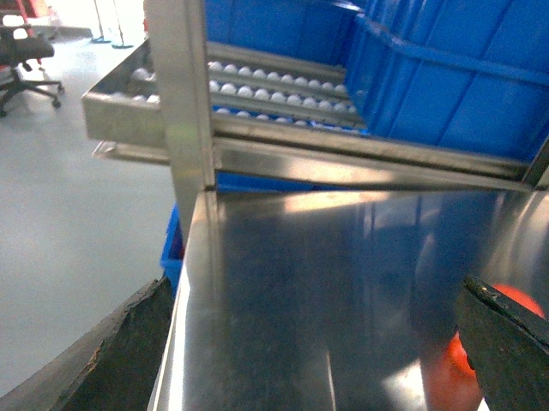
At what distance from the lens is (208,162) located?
0.525 metres

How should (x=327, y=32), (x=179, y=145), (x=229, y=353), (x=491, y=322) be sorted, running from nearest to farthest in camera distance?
1. (x=491, y=322)
2. (x=229, y=353)
3. (x=179, y=145)
4. (x=327, y=32)

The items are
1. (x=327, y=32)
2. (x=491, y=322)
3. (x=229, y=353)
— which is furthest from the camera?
(x=327, y=32)

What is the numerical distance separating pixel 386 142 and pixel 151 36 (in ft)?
1.281

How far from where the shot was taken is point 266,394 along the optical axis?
301 millimetres

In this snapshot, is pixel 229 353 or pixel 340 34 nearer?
pixel 229 353

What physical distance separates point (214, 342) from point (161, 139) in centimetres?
34.2

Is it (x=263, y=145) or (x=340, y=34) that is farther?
(x=340, y=34)

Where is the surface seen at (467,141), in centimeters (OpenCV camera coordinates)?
(35.6, -13.4, 64.8)

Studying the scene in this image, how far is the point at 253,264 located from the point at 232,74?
57.5cm

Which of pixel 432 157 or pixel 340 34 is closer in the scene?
pixel 432 157

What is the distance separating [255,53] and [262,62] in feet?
0.113

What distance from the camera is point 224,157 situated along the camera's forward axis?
0.534 m

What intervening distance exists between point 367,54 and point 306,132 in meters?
0.296

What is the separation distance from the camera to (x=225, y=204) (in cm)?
52.3

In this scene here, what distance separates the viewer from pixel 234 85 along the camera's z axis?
0.791 metres

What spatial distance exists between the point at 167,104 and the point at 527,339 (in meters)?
0.469

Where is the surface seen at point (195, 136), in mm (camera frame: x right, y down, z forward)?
(-123, -109, 493)

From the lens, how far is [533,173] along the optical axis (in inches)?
24.09

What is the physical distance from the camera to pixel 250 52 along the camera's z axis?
0.914 metres

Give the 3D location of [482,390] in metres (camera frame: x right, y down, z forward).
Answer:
(0.054, 0.048, 0.091)

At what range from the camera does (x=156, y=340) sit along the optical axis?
0.090 metres

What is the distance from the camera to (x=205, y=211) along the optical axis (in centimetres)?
50.7
